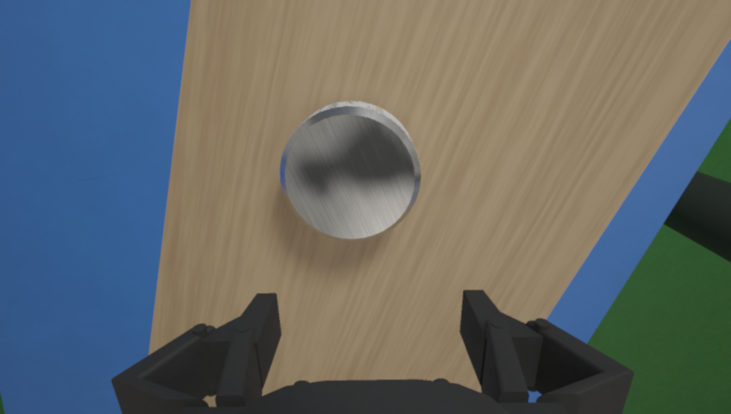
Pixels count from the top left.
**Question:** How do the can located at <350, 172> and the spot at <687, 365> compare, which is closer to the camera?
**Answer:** the can located at <350, 172>

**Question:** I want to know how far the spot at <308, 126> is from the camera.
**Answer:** 20.0 centimeters

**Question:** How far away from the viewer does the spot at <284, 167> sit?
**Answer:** 21.0 centimeters

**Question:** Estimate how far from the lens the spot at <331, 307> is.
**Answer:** 29.0 centimeters

